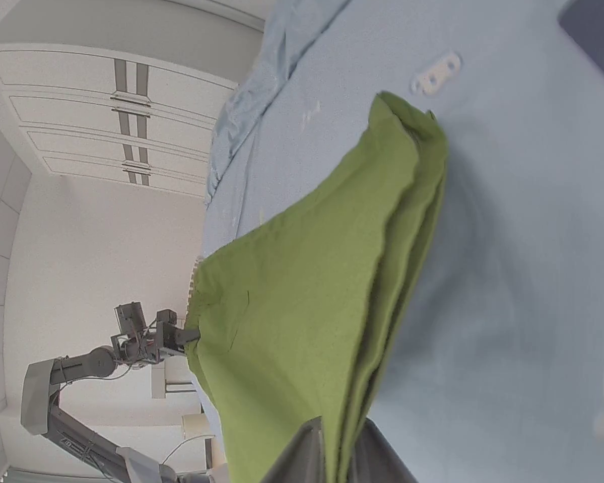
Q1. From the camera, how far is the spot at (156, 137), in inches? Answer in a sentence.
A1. Along the camera's viewing axis, the spot at (156, 137) is 65.3 in out.

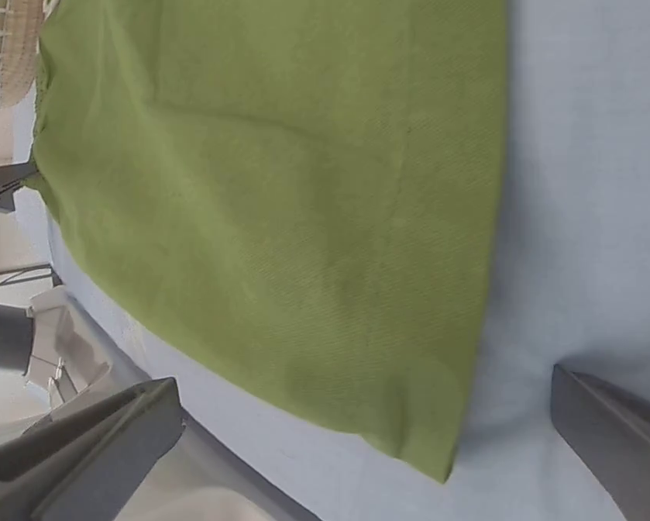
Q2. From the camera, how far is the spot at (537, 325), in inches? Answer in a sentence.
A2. Along the camera's viewing axis, the spot at (537, 325) is 3.1 in out.

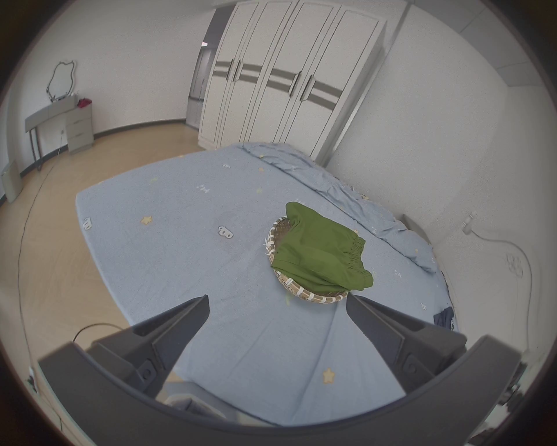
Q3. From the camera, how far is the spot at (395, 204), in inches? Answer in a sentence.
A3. Along the camera's viewing axis, the spot at (395, 204) is 59.7 in out.

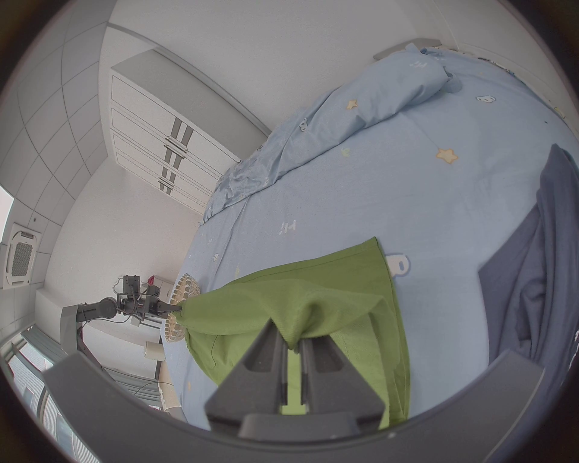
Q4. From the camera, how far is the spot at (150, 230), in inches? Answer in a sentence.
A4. Along the camera's viewing axis, the spot at (150, 230) is 80.6 in out.

